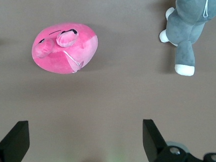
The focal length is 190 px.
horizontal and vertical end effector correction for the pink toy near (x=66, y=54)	left by 6.8 centimeters, then up by 1.6 centimeters
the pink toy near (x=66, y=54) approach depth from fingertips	33.3 centimeters
